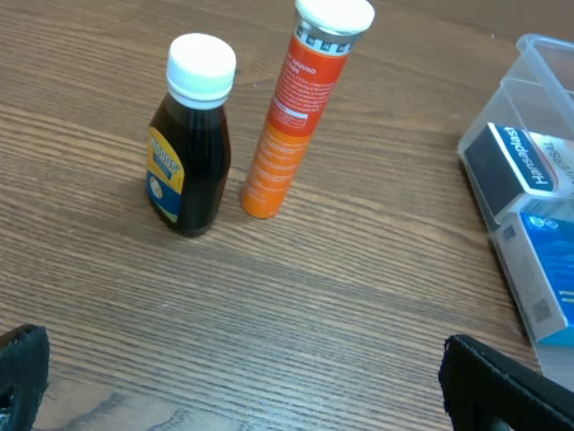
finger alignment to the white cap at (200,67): left: 17 millimetres, up: 48 millimetres
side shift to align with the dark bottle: left: 25 millimetres
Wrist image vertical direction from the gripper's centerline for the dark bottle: up
